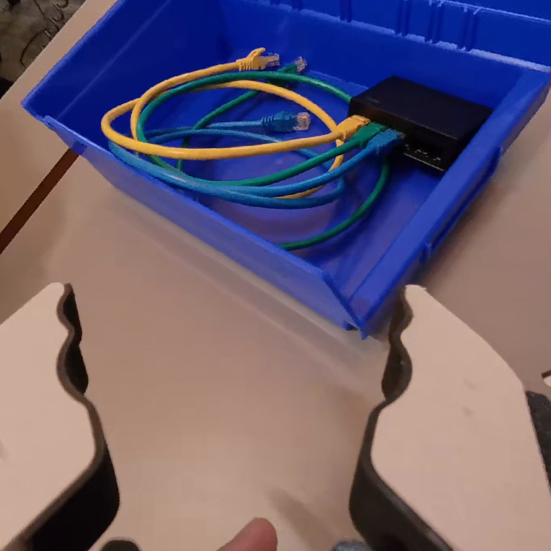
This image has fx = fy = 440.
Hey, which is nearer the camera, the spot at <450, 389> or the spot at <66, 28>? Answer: the spot at <450, 389>
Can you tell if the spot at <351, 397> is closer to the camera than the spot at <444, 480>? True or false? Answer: false
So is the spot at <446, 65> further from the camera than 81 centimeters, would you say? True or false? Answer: false
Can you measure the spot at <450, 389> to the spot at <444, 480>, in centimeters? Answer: 2.2 centimeters
